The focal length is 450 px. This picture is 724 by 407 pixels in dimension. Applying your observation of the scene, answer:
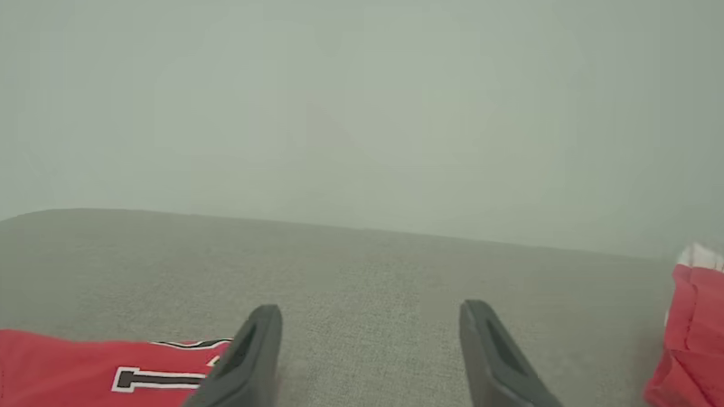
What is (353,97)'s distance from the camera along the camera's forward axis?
0.657 metres

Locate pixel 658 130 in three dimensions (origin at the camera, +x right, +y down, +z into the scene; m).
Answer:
(0.355, -0.087, 0.548)

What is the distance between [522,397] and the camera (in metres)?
0.075

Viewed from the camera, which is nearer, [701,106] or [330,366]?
[330,366]

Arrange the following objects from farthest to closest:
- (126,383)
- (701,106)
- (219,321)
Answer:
(701,106) → (219,321) → (126,383)

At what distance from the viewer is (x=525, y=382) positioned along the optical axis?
0.079 m

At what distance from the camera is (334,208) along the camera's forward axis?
724 mm

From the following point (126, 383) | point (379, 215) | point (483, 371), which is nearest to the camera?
point (483, 371)

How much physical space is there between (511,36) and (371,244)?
0.311 meters

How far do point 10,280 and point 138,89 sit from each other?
16.37 inches

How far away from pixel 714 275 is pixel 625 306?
0.287 feet

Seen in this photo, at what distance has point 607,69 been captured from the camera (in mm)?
550

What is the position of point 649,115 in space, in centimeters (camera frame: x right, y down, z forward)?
(34.2, -10.4, 54.7)

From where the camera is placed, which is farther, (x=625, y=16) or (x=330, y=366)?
(x=625, y=16)

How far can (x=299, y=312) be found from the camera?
0.343 metres

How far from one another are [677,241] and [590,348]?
0.380 m

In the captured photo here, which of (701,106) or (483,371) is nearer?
(483,371)

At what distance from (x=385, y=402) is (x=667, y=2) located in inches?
20.98

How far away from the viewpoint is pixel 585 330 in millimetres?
310

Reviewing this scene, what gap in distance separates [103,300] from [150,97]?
0.472m

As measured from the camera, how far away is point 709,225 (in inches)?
21.74

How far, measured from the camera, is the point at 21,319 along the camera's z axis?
0.363 m

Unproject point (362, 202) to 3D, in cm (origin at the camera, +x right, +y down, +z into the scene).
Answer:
(0.1, -0.1, 70.6)
